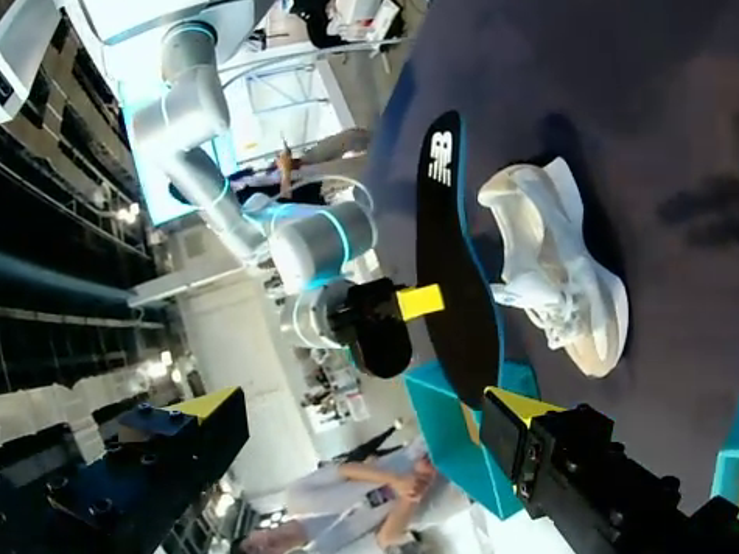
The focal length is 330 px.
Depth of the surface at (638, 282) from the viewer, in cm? Approximately 28.6 centimeters.
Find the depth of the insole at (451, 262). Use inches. I'd say 10.0 inches.
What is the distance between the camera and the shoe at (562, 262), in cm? The camera is 30.6 centimeters from the shoe at (562, 262).
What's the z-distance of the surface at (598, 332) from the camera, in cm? The surface at (598, 332) sits about 30.7 centimeters away.
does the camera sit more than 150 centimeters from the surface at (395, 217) No.
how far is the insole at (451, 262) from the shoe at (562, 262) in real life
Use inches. roughly 5.9 inches
